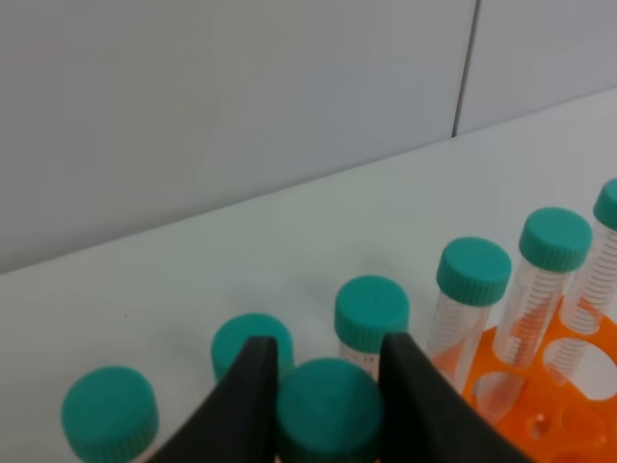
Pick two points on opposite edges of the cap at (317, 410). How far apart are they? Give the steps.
Real span ≈ 1.8 cm
Edge pixels: (277, 410), (383, 410)
Span in pixels = 383 - 277 = 106 px
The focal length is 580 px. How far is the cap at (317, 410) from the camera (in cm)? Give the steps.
Depth = focal length × real span / span in pixels = 580 × 1.8 / 106 = 9.8 cm
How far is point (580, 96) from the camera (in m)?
0.549
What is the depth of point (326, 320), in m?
0.324
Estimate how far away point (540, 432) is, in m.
0.239
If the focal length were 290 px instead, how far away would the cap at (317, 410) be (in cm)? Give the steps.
Depth = focal length × real span / span in pixels = 290 × 1.8 / 106 = 4.9 cm
